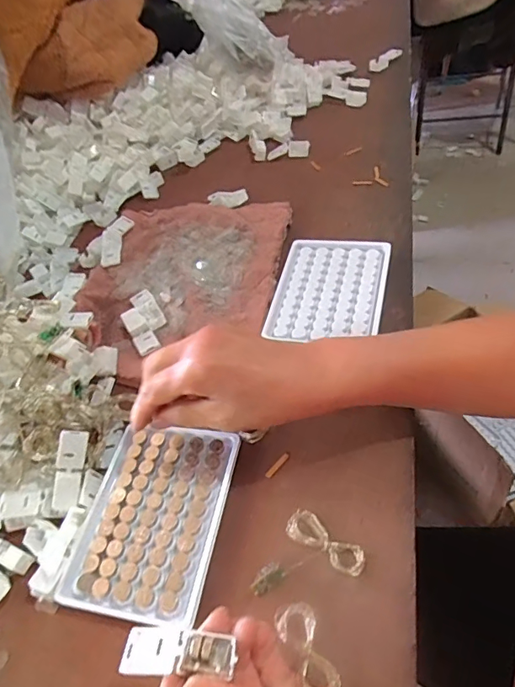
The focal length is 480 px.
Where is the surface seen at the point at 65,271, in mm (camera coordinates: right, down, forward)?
(-221, -83, 549)

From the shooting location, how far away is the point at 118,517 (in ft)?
1.07

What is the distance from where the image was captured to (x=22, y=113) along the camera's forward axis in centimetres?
64.5

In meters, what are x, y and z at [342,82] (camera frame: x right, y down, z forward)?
(0.124, -0.382, 0.701)

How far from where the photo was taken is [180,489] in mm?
333

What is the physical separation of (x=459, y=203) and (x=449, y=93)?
23.76 inches

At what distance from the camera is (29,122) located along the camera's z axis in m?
0.65

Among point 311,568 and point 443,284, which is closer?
point 311,568

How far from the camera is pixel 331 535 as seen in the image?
0.995 feet

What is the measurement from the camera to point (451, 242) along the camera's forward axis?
1460 mm

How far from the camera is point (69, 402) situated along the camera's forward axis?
14.69 inches

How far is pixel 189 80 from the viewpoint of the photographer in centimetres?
68.4

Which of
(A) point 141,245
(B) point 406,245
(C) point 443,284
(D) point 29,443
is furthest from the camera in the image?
(C) point 443,284

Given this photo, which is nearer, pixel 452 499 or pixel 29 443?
pixel 29 443

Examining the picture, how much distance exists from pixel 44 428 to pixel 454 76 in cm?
204.9

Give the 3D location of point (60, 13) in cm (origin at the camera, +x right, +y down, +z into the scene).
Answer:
(-25.0, -41.8, 60.6)

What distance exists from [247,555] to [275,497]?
4.1cm

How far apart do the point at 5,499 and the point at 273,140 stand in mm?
530

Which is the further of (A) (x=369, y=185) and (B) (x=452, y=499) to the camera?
(B) (x=452, y=499)

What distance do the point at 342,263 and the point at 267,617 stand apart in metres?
0.30

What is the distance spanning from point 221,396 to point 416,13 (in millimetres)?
1591

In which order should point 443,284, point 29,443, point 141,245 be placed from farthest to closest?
point 443,284 > point 141,245 > point 29,443

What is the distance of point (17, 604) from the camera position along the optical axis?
0.32m
